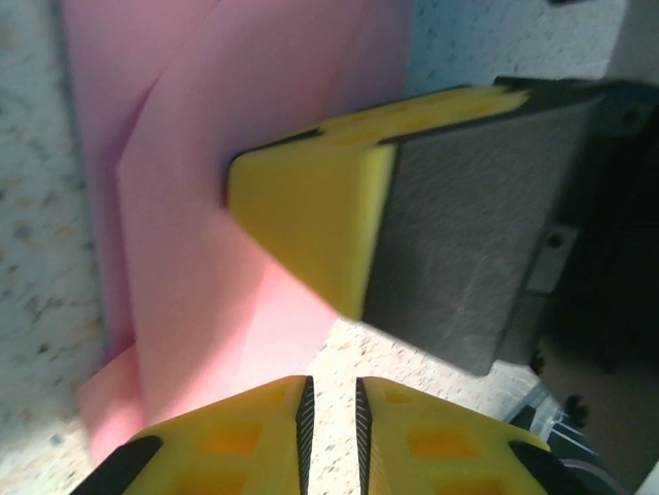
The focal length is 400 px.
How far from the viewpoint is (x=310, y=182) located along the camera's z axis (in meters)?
0.075

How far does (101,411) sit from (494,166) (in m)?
0.098

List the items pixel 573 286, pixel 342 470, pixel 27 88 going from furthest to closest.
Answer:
1. pixel 342 470
2. pixel 573 286
3. pixel 27 88

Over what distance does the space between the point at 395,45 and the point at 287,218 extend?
0.243ft

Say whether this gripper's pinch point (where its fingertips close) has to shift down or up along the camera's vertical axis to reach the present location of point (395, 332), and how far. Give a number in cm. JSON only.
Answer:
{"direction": "up", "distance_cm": 1.7}

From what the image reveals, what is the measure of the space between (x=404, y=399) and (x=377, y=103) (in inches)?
3.42

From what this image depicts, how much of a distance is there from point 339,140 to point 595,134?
45 mm

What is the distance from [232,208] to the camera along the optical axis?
91mm

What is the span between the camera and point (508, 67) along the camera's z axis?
174 millimetres

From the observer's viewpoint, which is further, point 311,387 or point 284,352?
point 284,352

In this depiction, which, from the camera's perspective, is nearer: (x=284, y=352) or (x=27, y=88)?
(x=27, y=88)

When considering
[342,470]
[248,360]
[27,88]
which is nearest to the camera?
[27,88]

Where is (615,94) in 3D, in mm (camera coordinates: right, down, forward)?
(48, -26, 67)

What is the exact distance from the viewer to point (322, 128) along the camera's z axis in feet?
0.324

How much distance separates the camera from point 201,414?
69 mm

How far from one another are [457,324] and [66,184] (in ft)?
0.258

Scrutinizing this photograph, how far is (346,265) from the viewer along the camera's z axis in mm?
74

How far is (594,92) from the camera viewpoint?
6.8cm

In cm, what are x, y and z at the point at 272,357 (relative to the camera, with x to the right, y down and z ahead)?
(-1.8, 3.5, 12.6)

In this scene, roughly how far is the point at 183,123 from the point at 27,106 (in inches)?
1.05

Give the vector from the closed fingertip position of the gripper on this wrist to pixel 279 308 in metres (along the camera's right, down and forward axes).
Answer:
(-0.016, -0.016, 0.029)

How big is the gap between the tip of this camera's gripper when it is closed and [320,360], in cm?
5.3

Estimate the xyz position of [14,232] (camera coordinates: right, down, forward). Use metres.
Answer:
(-0.055, -0.003, 0.069)

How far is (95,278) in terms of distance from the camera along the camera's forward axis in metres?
0.081

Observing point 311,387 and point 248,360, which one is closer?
point 311,387

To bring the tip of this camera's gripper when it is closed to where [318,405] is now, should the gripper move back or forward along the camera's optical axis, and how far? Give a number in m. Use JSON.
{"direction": "forward", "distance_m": 0.060}

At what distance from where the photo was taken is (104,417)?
92 mm
